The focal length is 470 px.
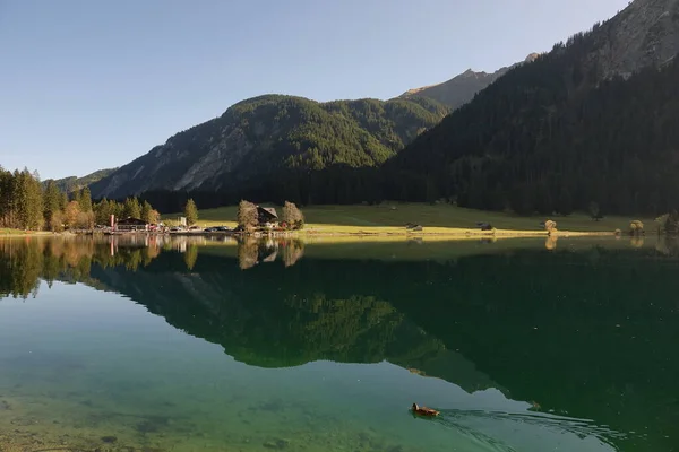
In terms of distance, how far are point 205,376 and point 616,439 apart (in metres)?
13.1

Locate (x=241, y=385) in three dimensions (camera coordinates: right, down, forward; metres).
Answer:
(-3.39, 5.55, 16.23)

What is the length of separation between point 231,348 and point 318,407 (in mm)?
8244

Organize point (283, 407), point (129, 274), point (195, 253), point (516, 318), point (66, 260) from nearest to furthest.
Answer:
point (283, 407)
point (516, 318)
point (129, 274)
point (66, 260)
point (195, 253)

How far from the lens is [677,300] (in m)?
32.9

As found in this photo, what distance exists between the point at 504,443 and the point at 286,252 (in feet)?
216

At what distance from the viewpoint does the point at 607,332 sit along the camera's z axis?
24.3 m

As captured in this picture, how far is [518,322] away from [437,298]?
26.6 ft

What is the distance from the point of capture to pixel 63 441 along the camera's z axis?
11.6 m

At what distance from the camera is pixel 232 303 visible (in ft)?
106

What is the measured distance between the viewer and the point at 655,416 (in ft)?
46.3

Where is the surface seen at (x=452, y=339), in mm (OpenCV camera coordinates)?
(5542, 5597, 23062)

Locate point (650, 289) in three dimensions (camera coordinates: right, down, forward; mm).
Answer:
(25003, 5146, 37719)

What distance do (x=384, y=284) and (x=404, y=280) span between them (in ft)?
10.4

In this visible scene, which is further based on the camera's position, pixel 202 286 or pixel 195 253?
pixel 195 253

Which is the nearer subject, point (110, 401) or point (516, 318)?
point (110, 401)

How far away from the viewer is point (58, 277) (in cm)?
4378

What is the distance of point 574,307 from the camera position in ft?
101

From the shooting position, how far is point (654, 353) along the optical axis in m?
20.6

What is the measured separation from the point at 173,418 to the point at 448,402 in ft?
27.6

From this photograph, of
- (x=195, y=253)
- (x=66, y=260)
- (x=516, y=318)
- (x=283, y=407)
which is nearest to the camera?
(x=283, y=407)

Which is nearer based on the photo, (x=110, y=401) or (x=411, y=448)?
(x=411, y=448)

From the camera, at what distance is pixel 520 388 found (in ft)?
54.0
